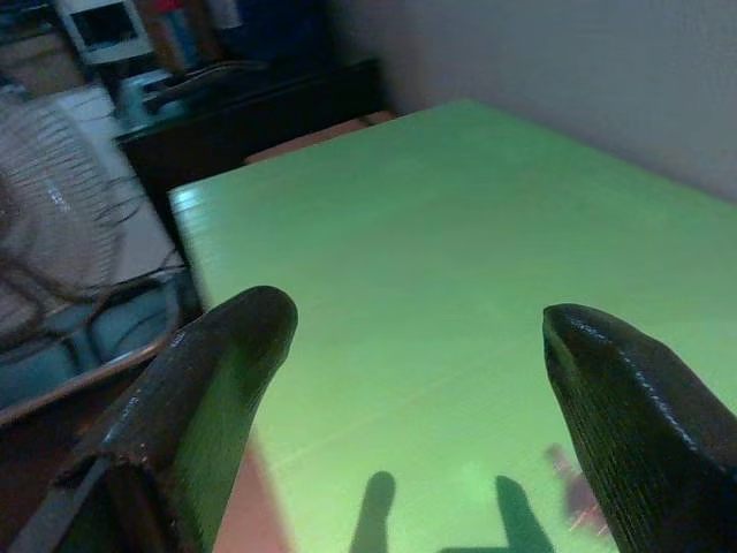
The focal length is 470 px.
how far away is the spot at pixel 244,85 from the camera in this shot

About 87.7 centimeters from the camera.

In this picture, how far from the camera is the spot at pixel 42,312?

I'd say 75.6 centimeters.

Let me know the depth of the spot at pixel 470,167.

It's roughly 51.1 centimeters from the lens.

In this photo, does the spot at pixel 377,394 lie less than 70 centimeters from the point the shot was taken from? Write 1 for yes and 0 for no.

1

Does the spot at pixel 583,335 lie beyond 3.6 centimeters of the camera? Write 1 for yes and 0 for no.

1

